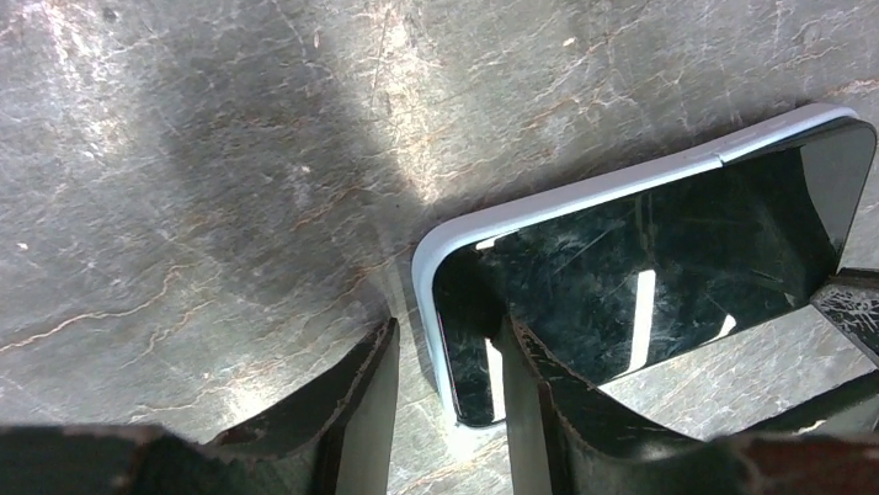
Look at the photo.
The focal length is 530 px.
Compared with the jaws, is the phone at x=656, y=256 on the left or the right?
right
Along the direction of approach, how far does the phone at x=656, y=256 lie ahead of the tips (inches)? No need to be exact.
around 1 inch
